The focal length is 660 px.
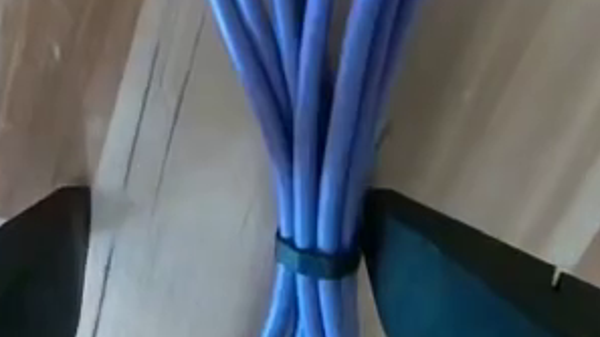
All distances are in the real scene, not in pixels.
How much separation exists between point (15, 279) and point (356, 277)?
5.4 cm

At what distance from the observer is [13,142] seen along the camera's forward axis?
0.091 m

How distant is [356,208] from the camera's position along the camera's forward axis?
3.86 inches

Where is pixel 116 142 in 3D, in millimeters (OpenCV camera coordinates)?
(-27, -4, 95)

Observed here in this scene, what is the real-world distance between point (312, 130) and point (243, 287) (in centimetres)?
3.7

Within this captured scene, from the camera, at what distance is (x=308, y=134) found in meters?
0.089

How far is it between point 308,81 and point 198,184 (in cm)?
2.7

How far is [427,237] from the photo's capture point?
9.1 cm

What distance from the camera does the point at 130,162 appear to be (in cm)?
9.7

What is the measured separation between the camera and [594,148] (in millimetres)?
114

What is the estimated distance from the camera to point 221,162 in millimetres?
100

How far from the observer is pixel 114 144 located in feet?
0.311

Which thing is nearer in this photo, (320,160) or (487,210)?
(320,160)

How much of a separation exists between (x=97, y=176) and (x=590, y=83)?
7.6 cm

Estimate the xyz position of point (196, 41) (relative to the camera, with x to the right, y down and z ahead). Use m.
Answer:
(-0.014, -0.018, 0.090)

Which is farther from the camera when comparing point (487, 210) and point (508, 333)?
point (487, 210)
